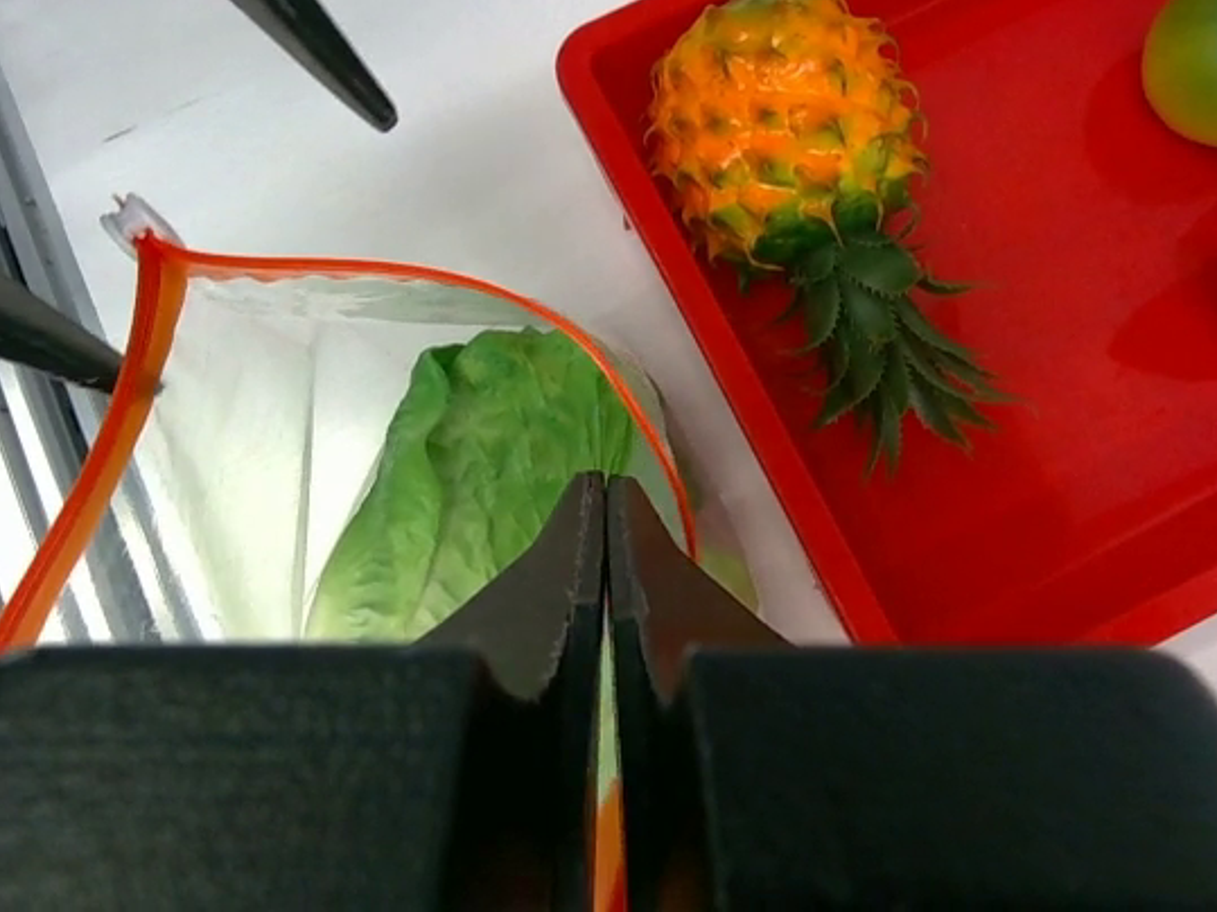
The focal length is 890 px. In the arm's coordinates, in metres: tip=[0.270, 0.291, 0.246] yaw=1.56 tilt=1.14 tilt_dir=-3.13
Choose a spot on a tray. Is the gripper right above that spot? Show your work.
Tray: at (1150, 488)
Spot straight below the gripper: (639, 571)
Error right in the picture ≈ 0.213 m
Error up in the picture ≈ 0.031 m
Picture right, in the arm's axes = (cos(yaw), sin(yaw)) = (cos(1.56), sin(1.56)) = (0.011, 1.000)
Picture up, in the arm's axes = (-sin(yaw), cos(yaw)) = (-1.000, 0.011)
Move = error right × picture right + error up × picture up = 0.213 × (0.011, 1.000) + 0.031 × (-1.000, 0.011) = (-0.029, 0.213) m
New position = tip + move = (0.270, 0.291) + (-0.029, 0.213) = (0.241, 0.504) m
Distance to move = √((-0.029)² + 0.213²) = 0.215 m
Lined up (within 0.02 m)? 0.215 ≥ 0.02, so no
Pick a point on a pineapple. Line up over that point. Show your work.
Pineapple: at (789, 154)
Spot straight below the gripper: (639, 571)
Error right in the picture ≈ 0.057 m
Error up in the picture ≈ 0.137 m
Picture right, in the arm's axes = (cos(yaw), sin(yaw)) = (cos(1.56), sin(1.56)) = (0.011, 1.000)
Picture up, in the arm's axes = (-sin(yaw), cos(yaw)) = (-1.000, 0.011)
Move = error right × picture right + error up × picture up = 0.057 × (0.011, 1.000) + 0.137 × (-1.000, 0.011) = (-0.136, 0.059) m
New position = tip + move = (0.270, 0.291) + (-0.136, 0.059) = (0.134, 0.350) m
Distance to move = √((-0.136)² + 0.059²) = 0.148 m
Lined up already (within 0.02 m)? 0.148 ≥ 0.02, so no
